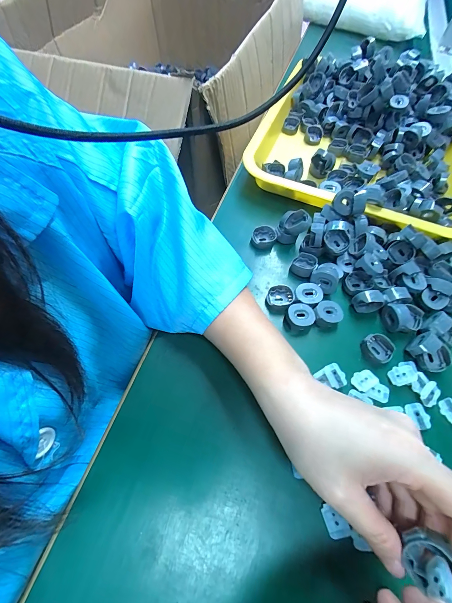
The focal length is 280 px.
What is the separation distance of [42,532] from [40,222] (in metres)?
0.208

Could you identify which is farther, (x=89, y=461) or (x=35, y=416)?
(x=89, y=461)

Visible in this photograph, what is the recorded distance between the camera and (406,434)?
15.4cm

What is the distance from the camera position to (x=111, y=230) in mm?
213

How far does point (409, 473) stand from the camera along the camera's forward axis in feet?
0.474

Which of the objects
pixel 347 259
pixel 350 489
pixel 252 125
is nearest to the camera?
pixel 350 489

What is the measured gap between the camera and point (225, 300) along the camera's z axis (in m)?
0.224

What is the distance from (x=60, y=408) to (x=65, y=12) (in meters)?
0.804

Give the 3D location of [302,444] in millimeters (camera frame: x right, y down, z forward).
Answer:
(48, 89, 172)

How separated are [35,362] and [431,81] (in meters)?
0.626

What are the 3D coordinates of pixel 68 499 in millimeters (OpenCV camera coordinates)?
(-125, 157, 219)

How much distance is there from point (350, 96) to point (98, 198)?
1.410 feet

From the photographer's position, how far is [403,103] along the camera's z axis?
0.399 meters

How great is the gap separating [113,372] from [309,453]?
0.185 metres

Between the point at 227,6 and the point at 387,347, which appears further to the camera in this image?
the point at 227,6

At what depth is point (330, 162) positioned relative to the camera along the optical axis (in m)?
0.377

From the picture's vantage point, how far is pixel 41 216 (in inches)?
6.38

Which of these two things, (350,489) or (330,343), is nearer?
(350,489)

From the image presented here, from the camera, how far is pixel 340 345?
29.0 centimetres

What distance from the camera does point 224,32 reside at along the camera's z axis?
0.793 m

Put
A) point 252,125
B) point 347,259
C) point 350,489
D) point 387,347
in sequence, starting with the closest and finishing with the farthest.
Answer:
1. point 350,489
2. point 387,347
3. point 347,259
4. point 252,125

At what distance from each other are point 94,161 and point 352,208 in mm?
265

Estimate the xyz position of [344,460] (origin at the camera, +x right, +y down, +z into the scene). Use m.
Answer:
(0.068, 0.091, 0.158)
